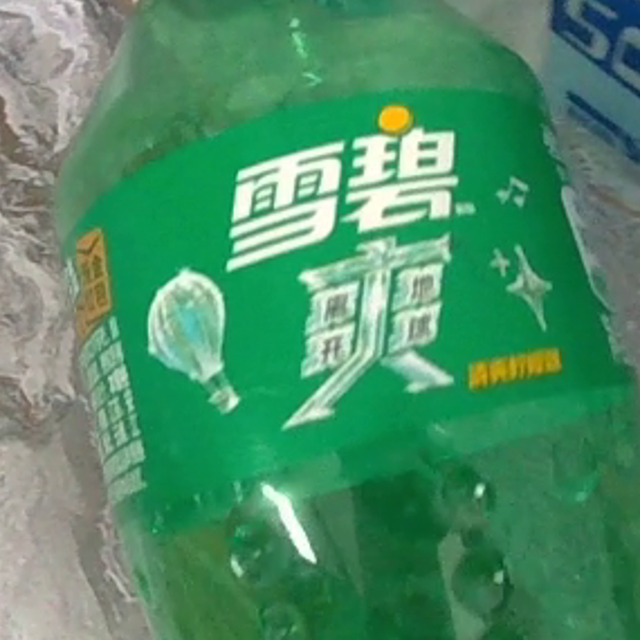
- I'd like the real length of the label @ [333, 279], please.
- 52mm
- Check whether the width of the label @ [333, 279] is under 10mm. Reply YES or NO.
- NO
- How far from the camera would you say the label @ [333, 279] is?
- 76mm
